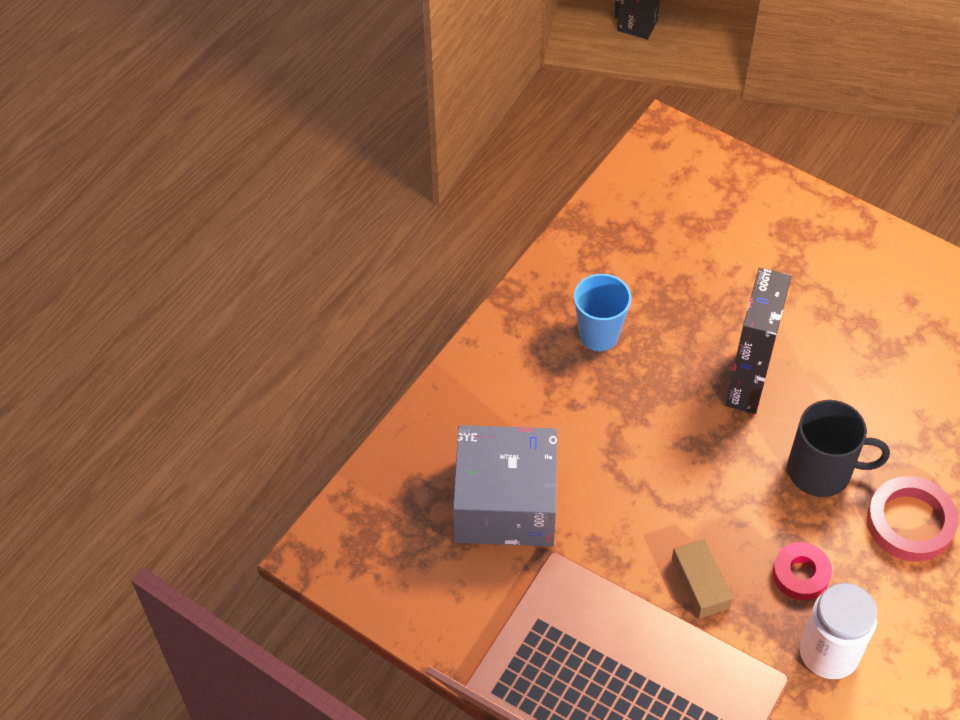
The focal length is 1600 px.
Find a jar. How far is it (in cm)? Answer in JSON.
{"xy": [838, 630], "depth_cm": 180.8}
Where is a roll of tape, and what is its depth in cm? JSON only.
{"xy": [924, 494], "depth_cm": 202.8}
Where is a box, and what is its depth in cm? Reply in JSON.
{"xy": [702, 578], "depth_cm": 195.0}
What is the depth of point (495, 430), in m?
2.001
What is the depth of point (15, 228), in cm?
324.3
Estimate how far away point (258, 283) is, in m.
3.160
